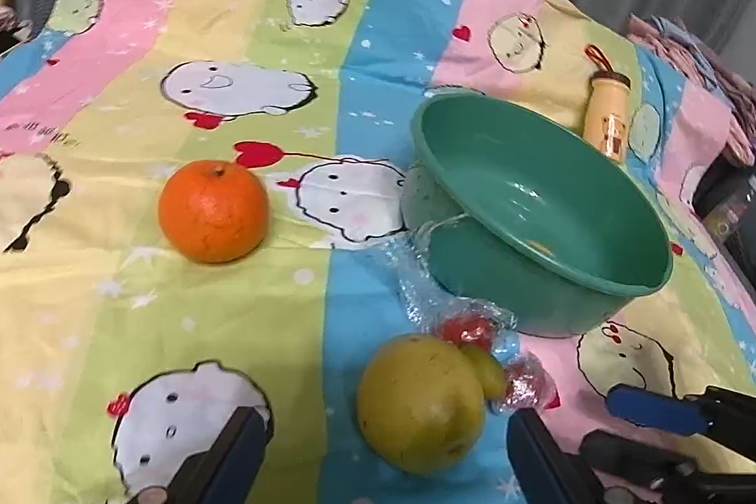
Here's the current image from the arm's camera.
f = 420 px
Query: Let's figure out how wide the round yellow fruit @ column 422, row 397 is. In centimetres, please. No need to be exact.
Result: 5 cm
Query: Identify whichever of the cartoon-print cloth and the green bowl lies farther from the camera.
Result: the green bowl
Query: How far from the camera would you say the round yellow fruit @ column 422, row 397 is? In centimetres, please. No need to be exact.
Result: 15 cm
